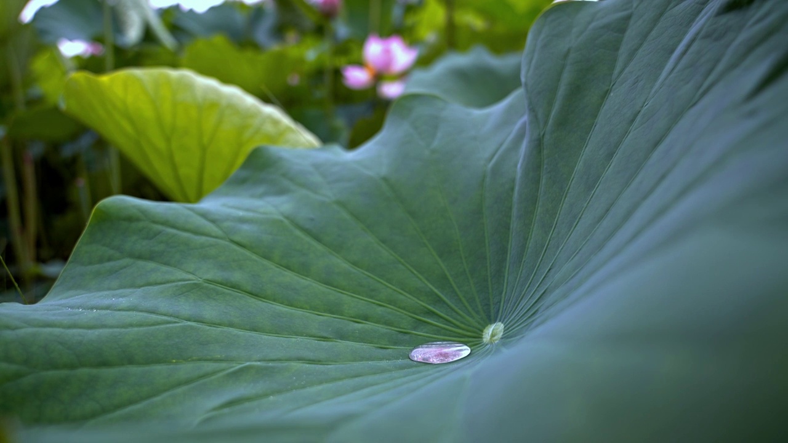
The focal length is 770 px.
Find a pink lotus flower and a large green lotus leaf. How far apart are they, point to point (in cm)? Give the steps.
Pink lotus flower: at (381, 66), depth ≈ 137.3 cm
Large green lotus leaf: at (180, 125), depth ≈ 93.2 cm
Gap in the image plane ≈ 28.6 cm
Depth gap = 137.3 − 93.2 = 44.1 cm
Distance = √(gap in the image plane² + depth gap²) = √(28.6² + 44.1²) = 52.6 cm
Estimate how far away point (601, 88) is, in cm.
66.8
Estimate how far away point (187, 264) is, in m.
0.682
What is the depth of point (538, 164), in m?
0.683
